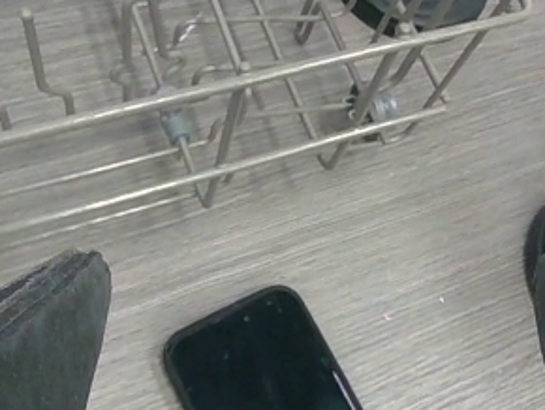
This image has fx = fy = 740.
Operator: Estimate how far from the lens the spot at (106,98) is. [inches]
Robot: 16.0 inches
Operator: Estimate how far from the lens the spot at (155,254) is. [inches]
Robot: 15.0 inches
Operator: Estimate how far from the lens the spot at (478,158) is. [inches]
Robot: 17.4 inches
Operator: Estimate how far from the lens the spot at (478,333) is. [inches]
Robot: 15.8 inches
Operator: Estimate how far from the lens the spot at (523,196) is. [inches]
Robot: 17.3 inches
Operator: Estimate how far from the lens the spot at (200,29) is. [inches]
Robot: 17.1 inches
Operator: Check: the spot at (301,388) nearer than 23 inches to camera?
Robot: Yes
